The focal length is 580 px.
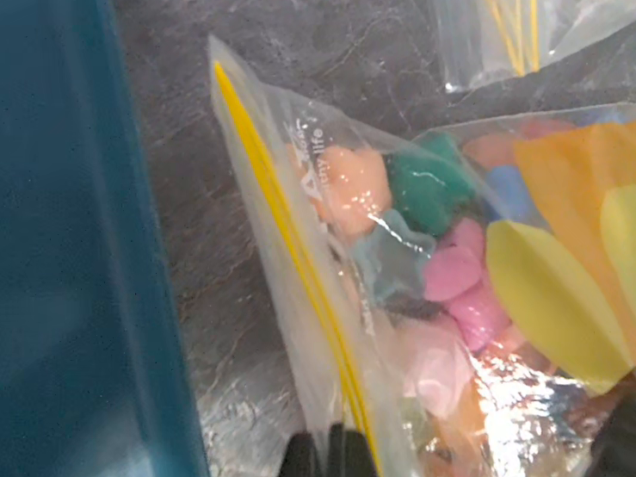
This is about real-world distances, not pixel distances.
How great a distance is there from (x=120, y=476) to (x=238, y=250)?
0.050 metres

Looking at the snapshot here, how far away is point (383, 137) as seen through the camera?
0.155 metres

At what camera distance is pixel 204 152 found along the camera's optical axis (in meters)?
0.135

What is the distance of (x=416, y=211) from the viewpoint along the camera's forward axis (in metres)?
0.150

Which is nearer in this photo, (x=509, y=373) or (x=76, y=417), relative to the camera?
(x=76, y=417)

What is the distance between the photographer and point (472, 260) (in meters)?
0.151

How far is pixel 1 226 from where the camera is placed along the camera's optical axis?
0.114m

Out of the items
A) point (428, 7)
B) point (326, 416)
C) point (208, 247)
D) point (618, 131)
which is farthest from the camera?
point (618, 131)

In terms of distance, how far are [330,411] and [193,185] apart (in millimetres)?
56

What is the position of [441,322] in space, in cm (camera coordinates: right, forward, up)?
(3.0, 14.7, -1.8)

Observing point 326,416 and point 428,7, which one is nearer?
point 326,416

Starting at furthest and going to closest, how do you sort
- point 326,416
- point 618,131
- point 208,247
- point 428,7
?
point 618,131 > point 428,7 > point 208,247 > point 326,416

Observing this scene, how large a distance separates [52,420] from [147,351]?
0.069 ft

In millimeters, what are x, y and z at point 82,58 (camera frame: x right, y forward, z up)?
(-49, 116, 35)

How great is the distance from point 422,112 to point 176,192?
0.073 meters

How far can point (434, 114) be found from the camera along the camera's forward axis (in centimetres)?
16.4

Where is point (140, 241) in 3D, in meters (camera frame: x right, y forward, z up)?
(-0.038, 0.125, 0.000)

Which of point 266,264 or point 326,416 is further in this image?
point 266,264

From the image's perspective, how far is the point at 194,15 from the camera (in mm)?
130

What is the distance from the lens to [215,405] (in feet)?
0.470

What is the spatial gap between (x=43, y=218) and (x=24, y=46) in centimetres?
3.2

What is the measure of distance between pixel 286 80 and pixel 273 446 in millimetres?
84

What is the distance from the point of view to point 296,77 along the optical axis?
0.144 meters
